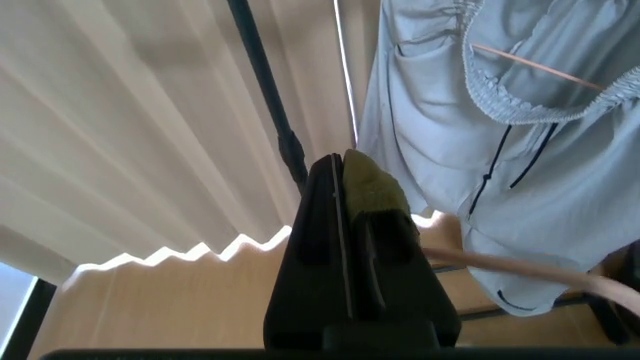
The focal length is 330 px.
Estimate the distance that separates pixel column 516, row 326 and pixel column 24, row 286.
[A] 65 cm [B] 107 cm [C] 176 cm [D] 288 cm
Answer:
C
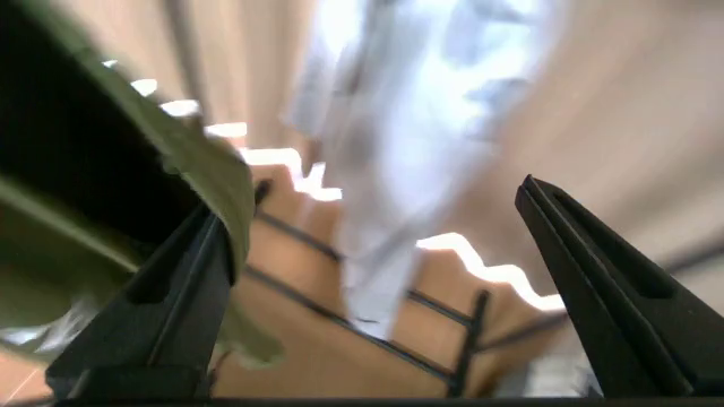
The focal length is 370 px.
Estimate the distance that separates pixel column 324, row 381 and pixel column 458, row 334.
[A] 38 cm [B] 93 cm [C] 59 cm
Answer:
A
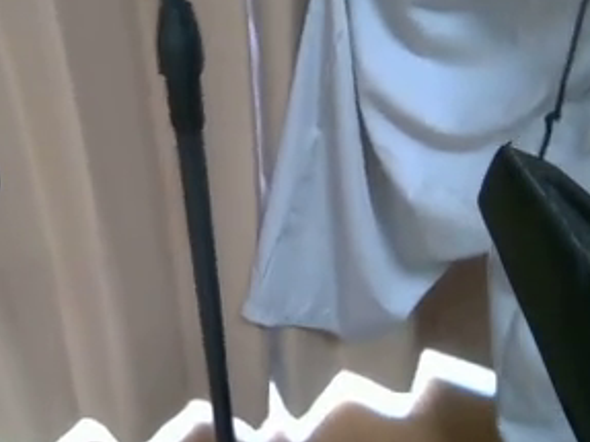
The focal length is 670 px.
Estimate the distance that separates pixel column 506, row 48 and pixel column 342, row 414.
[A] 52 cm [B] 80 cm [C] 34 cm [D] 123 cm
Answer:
B
